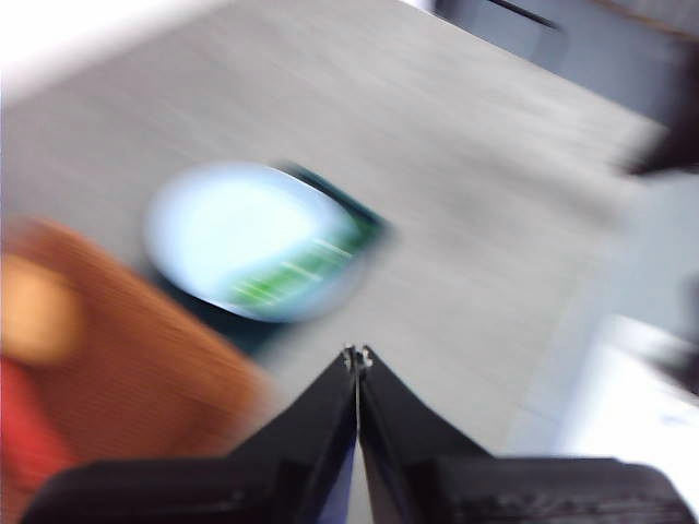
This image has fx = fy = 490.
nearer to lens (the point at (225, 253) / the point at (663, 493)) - the point at (663, 493)
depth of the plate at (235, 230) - 0.58 m
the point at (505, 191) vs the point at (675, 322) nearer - the point at (675, 322)
